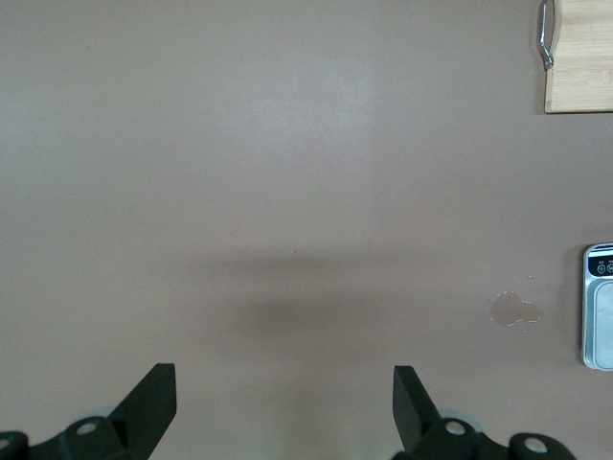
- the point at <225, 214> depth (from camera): 574 millimeters
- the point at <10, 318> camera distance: 604 millimeters
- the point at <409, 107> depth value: 546 millimeters
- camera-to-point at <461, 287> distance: 589 millimeters
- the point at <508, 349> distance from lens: 605 millimeters
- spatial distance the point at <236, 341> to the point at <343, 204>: 283 millimeters
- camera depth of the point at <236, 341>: 607 millimeters
